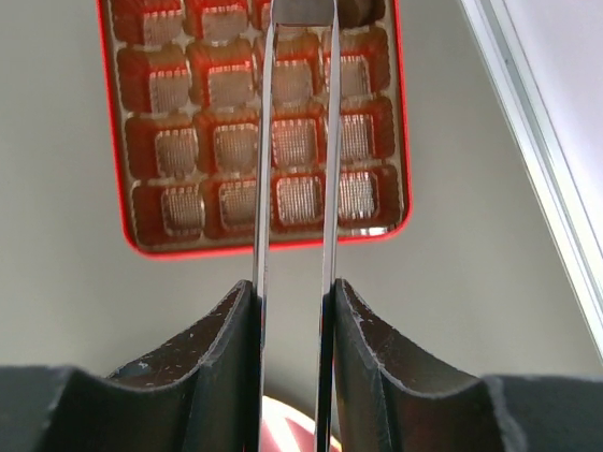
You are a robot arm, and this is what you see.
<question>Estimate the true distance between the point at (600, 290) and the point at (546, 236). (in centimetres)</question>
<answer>Approximately 6.8cm.</answer>
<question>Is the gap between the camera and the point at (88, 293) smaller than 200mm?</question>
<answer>No.</answer>
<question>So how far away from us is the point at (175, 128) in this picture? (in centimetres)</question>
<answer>Approximately 30.4cm.</answer>
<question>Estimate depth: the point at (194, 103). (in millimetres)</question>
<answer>Approximately 277mm.</answer>
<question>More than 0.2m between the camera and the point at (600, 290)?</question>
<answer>Yes.</answer>
